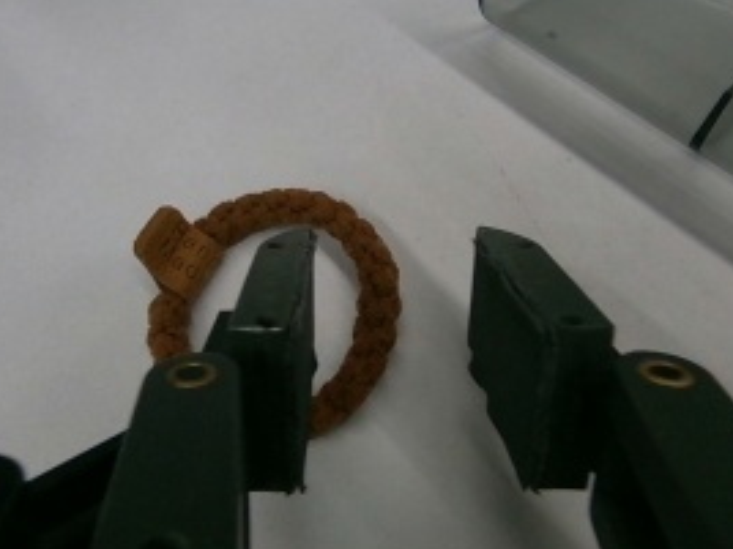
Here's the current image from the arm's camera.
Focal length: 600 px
The small tan tag is roughly 0.017 m across.
From the lens, the small tan tag is about 0.127 m away.
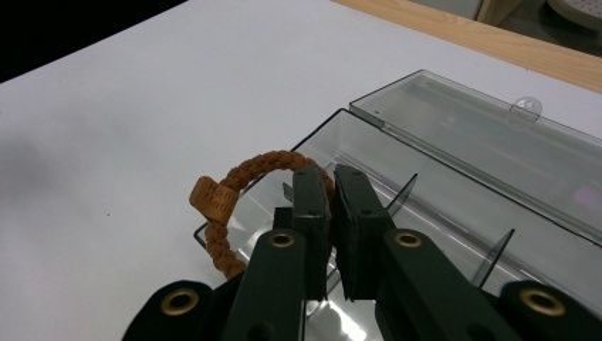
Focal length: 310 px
From the lens, the small tan tag is about 0.097 m away.
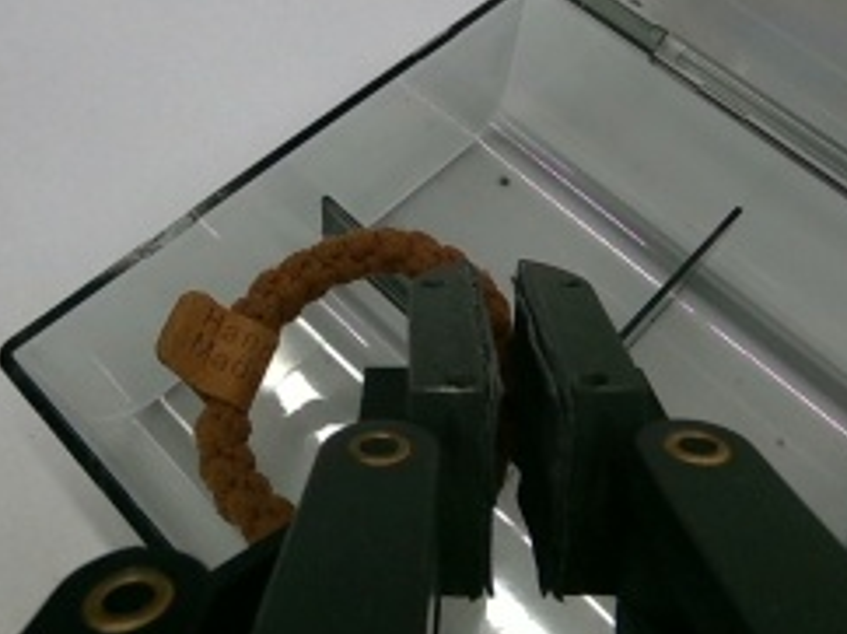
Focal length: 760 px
From the lens, the small tan tag is about 0.096 m away.
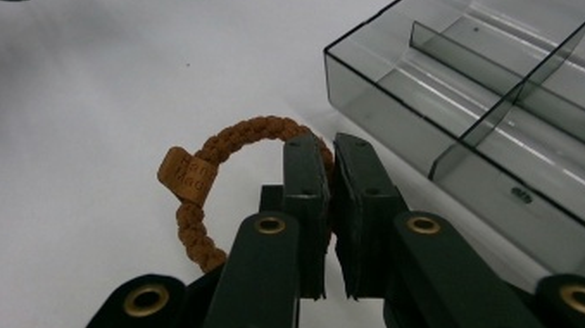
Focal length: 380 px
From the lens, the small tan tag is about 0.096 m away.
